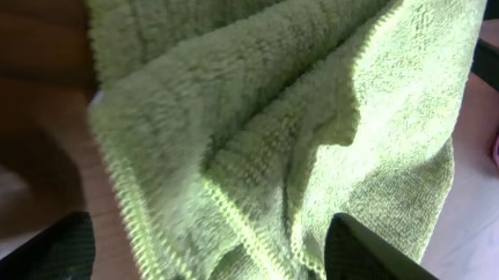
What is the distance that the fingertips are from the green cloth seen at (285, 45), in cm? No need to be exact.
The green cloth seen at (285, 45) is 5cm away.
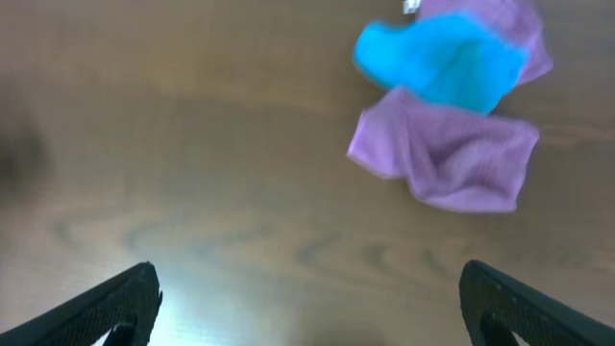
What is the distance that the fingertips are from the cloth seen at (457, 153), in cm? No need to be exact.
The cloth seen at (457, 153) is 40cm away.
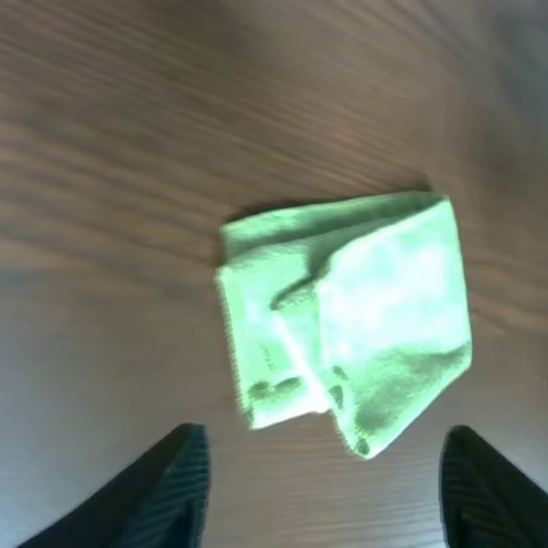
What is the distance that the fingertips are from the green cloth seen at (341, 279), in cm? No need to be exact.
The green cloth seen at (341, 279) is 18cm away.
